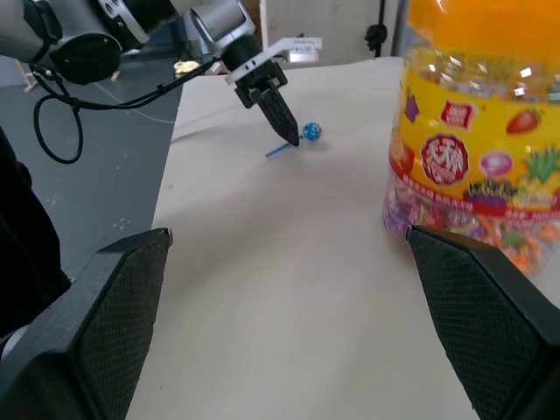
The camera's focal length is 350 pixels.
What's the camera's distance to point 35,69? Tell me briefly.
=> 338 mm or so.
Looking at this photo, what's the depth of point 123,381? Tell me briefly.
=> I'd say 68 mm.
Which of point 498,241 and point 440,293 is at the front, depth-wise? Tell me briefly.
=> Going with point 440,293.
